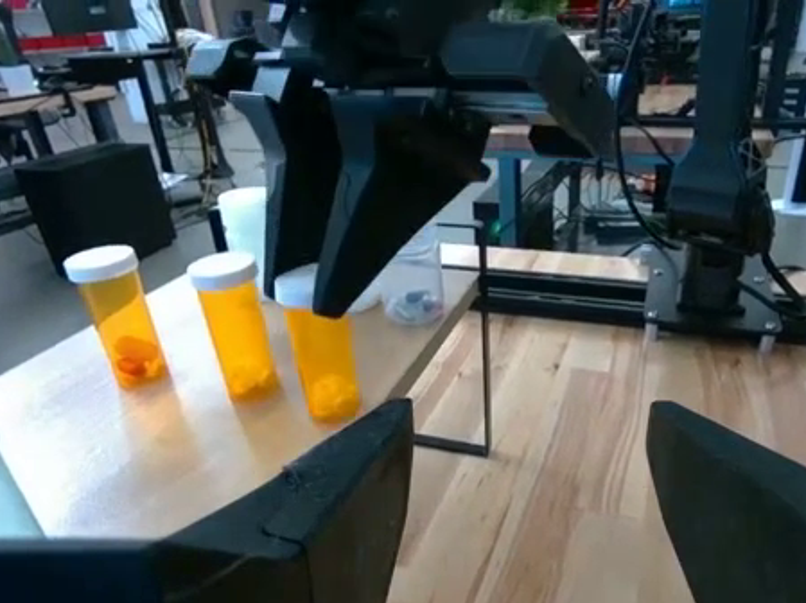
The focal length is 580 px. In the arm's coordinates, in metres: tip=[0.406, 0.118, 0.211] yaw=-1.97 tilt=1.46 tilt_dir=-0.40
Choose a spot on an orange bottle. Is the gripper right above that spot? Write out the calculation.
Orange bottle: pixel (327, 359)
Where the gripper would land: below the image
Error right in the image ~ -0.079 m
Error up in the image ~ 0.118 m
Image right, in the arm's axes = (cos(yaw), sin(yaw)) = (cos(-1.97), sin(-1.97)) = (-0.389, -0.921)
Image up, in the arm's axes = (-sin(yaw), cos(yaw)) = (0.921, -0.389)
Move = error right * image right + error up * image up = -0.079 * (-0.389, -0.921) + 0.118 * (0.921, -0.389) = (0.139, 0.027) m
Target = tip + move = (0.406, 0.118) + (0.139, 0.027) = (0.545, 0.145) m
Distance to move = sqrt(0.139**2 + 0.027**2) = 0.142 m
Lined up (within 0.02 m)? 0.142 >= 0.02, so no
